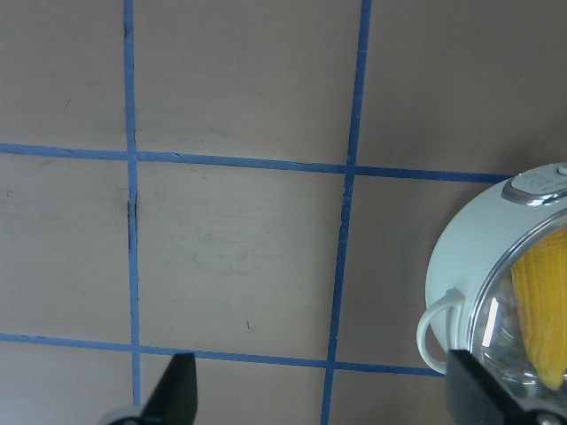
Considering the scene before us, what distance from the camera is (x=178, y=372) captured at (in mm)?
129

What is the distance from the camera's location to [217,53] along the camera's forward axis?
421 millimetres

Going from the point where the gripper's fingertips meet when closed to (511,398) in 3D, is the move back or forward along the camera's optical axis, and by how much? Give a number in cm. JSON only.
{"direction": "back", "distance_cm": 4.8}

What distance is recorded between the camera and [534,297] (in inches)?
14.75

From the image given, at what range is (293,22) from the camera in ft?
1.349

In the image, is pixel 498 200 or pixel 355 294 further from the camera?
pixel 355 294

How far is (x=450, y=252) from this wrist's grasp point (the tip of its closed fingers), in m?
0.262

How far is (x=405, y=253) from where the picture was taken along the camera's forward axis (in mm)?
460

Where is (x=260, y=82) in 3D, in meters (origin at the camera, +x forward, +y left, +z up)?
(0.425, 0.027, 0.134)

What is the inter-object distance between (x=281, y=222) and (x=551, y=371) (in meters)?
0.304

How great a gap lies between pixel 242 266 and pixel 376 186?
0.578 feet

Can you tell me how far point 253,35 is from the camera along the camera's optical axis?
1.363 ft

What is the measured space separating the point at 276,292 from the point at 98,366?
245 mm

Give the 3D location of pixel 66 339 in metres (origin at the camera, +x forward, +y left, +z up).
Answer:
(0.502, 0.272, -0.157)

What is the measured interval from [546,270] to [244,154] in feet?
1.020

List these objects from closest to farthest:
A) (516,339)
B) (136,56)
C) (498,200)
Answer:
1. (498,200)
2. (516,339)
3. (136,56)

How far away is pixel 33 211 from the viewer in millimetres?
467

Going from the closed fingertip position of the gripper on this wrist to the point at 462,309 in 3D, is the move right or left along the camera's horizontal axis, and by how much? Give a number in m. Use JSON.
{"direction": "right", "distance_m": 0.130}

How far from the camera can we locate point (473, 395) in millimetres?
124

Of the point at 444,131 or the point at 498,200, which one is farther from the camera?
the point at 444,131

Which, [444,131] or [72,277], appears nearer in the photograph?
[444,131]

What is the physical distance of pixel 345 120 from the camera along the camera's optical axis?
1.413 ft

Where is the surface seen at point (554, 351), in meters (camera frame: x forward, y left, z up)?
(0.385, -0.252, -0.132)

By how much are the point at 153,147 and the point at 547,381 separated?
46.4cm

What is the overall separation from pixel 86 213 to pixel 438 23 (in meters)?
0.427

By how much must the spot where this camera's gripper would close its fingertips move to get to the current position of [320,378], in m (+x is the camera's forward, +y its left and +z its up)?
(0.339, -0.028, -0.145)

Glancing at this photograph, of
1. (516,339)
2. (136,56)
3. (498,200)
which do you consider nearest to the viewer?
(498,200)
